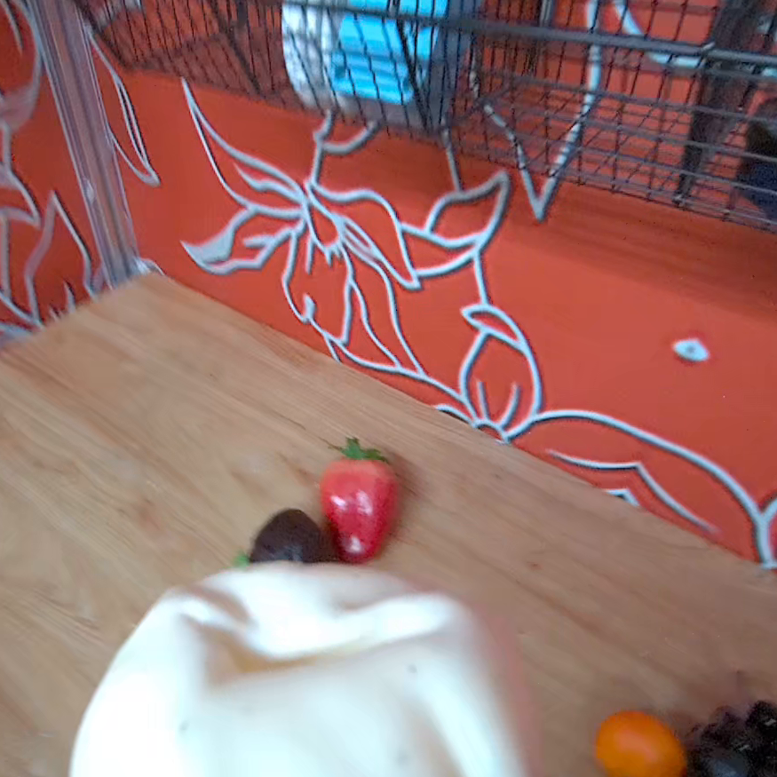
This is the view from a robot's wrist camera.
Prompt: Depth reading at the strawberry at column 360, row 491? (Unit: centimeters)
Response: 42.9 centimeters.

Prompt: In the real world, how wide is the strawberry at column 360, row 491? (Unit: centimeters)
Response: 5.4 centimeters.

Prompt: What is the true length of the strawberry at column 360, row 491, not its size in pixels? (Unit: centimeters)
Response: 7.7 centimeters.

